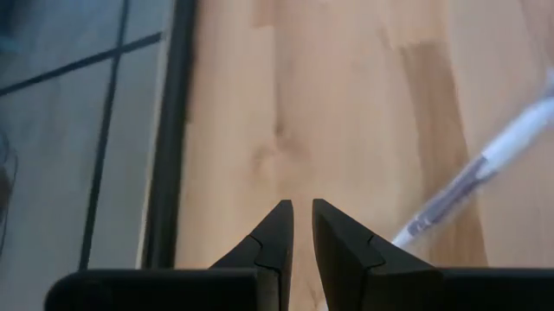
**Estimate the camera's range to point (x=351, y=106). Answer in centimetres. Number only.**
21.4

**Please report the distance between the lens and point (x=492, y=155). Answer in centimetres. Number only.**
16.9

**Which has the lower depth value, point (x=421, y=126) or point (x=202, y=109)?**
point (x=421, y=126)

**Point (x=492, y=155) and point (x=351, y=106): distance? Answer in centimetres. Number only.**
9.5

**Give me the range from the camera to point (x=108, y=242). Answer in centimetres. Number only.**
143.8

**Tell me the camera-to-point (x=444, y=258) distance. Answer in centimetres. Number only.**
16.8

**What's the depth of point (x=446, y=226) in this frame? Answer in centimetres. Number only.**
17.2

